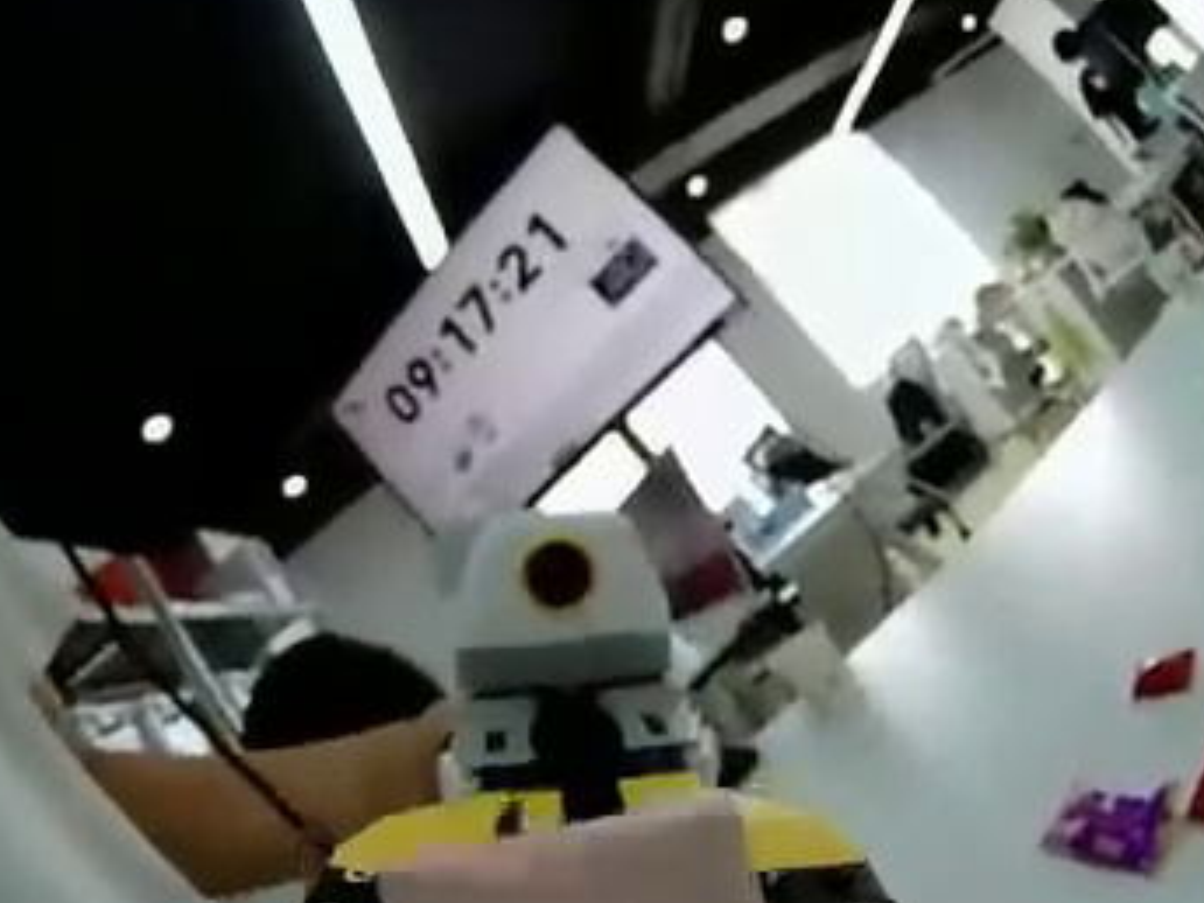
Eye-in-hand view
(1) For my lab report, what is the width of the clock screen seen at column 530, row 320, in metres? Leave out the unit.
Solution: 0.34
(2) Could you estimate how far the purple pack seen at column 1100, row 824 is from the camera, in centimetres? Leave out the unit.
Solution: 25
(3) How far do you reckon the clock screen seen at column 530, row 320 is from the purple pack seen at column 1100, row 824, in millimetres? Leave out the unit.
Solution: 897
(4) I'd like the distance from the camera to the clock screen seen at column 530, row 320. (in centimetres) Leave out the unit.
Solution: 101
